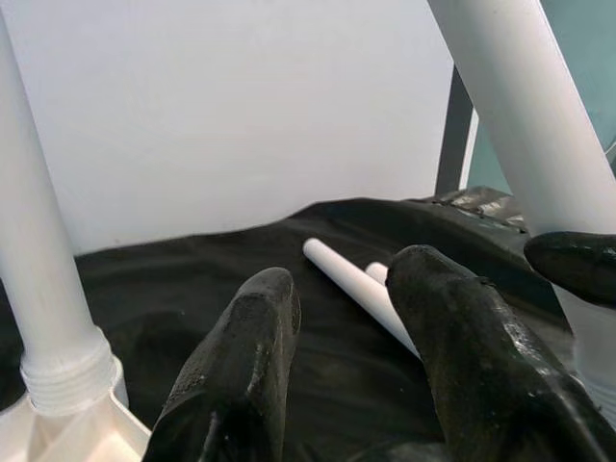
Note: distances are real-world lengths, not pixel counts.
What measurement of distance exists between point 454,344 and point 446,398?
0.011 meters

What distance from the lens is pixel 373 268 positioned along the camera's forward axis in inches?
19.35

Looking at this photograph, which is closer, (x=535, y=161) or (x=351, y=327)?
(x=535, y=161)

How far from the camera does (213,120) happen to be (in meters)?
0.552

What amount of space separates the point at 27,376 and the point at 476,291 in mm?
282

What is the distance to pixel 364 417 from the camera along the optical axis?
1.014 ft

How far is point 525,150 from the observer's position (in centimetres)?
16.4

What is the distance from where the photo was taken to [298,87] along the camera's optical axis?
1.998 ft

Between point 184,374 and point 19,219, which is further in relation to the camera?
point 19,219

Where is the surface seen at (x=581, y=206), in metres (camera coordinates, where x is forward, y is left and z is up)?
(0.162, -0.113, 0.010)

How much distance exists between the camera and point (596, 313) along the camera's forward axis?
0.543 feet

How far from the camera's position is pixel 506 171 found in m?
0.176

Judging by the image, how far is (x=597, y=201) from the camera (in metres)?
0.161

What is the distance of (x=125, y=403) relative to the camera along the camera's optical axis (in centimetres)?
29.2

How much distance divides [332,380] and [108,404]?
17.6 centimetres

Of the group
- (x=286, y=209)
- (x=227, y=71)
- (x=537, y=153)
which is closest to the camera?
(x=537, y=153)

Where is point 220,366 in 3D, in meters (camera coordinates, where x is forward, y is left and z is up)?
(0.060, 0.014, -0.021)

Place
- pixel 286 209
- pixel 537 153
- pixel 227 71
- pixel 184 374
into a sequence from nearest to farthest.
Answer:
1. pixel 184 374
2. pixel 537 153
3. pixel 227 71
4. pixel 286 209

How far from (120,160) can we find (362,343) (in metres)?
0.380

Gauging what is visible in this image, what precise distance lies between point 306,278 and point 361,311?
3.70 inches

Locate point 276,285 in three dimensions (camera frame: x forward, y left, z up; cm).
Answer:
(8.5, 0.8, -1.2)

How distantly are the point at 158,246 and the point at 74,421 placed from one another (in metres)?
0.334

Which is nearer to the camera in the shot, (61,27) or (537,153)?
(537,153)
